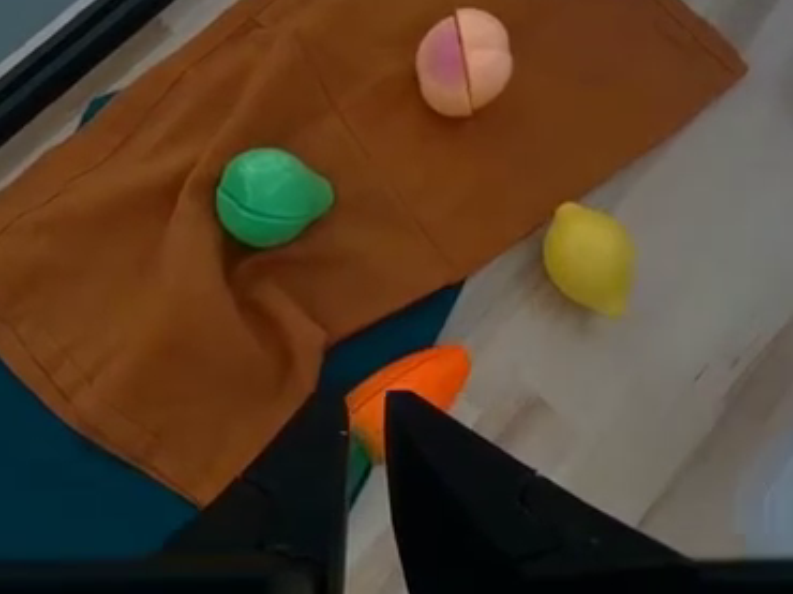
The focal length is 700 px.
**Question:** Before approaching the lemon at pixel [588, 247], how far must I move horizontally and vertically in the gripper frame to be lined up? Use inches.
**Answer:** 5.2 in right, 1.4 in down

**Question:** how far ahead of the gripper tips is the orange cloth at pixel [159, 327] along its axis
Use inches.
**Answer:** 8.7 in

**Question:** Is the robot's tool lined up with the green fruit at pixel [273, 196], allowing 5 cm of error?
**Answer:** yes

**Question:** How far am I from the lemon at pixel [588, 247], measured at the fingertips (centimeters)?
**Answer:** 27.8 cm

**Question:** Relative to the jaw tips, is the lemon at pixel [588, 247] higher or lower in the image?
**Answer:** higher

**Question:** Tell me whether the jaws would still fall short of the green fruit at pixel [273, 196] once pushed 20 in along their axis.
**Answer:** no

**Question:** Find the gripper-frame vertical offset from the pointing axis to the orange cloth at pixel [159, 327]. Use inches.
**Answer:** 2.7 in down

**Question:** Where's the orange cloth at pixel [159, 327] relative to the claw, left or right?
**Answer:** left

